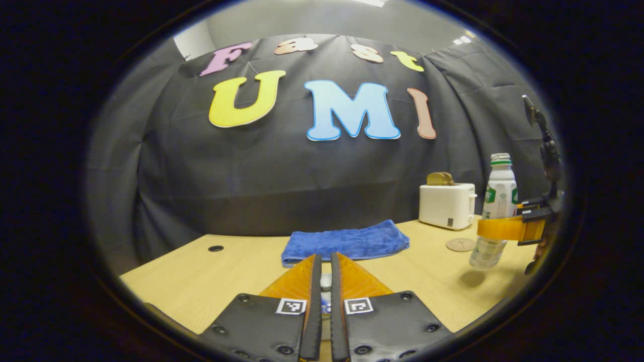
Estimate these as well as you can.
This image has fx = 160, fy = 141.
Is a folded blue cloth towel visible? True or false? True
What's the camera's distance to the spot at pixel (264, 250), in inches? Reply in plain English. Close to 18.0 inches.
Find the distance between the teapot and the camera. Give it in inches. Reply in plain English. This image doesn't seem to have a teapot in it.
